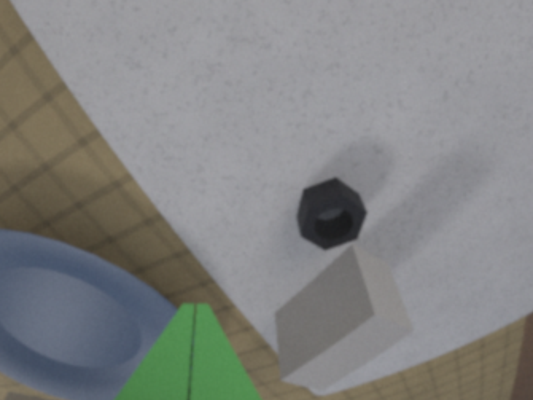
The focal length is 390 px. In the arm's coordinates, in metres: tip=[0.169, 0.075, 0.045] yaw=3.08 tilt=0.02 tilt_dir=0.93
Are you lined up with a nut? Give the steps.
Nut: at (336, 225)
Spot straight below the gripper: (207, 185)
Error right in the image ≈ 0.070 m
Error up in the image ≈ -0.021 m
Image right, in the arm's axes = (cos(yaw), sin(yaw)) = (cos(3.08), sin(3.08)) = (-0.998, 0.062)
Image up, in the arm's axes = (-sin(yaw), cos(yaw)) = (-0.062, -0.998)
Move = error right × image right + error up × image up = 0.070 × (-0.998, 0.062) + (-0.021) × (-0.062, -0.998) = (-0.069, 0.025) m
Target = tip + move = (0.169, 0.075) + (-0.069, 0.025) = (0.100, 0.100) m
Distance to move = √((-0.069)² + 0.025²) = 0.073 m
Lined up (within 0.02 m)? 0.073 ≥ 0.02, so no
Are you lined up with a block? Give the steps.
Block: at (339, 321)
Spot straight below the gripper: (207, 185)
Error right in the image ≈ 0.073 m
Error up in the image ≈ -0.060 m
Image right, in the arm's axes = (cos(yaw), sin(yaw)) = (cos(3.08), sin(3.08)) = (-0.998, 0.062)
Image up, in the arm's axes = (-sin(yaw), cos(yaw)) = (-0.062, -0.998)
Move = error right × image right + error up × image up = 0.073 × (-0.998, 0.062) + (-0.060) × (-0.062, -0.998) = (-0.069, 0.064) m
Target = tip + move = (0.169, 0.075) + (-0.069, 0.064) = (0.100, 0.139) m
Distance to move = √((-0.069)² + 0.064²) = 0.094 m
Lined up (within 0.02 m)? 0.094 ≥ 0.02, so no
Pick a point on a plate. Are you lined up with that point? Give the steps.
Plate: at (46, 311)
Spot straight below the gripper: (207, 185)
Error right in the image ≈ -0.125 m
Error up in the image ≈ -0.115 m
Image right, in the arm's axes = (cos(yaw), sin(yaw)) = (cos(3.08), sin(3.08)) = (-0.998, 0.062)
Image up, in the arm's axes = (-sin(yaw), cos(yaw)) = (-0.062, -0.998)
Move = error right × image right + error up × image up = -0.125 × (-0.998, 0.062) + (-0.115) × (-0.062, -0.998) = (0.132, 0.107) m
Target = tip + move = (0.169, 0.075) + (0.132, 0.107) = (0.301, 0.182) m
Distance to move = √(0.132² + 0.107²) = 0.170 m
Lined up (within 0.02 m)? 0.170 ≥ 0.02, so no
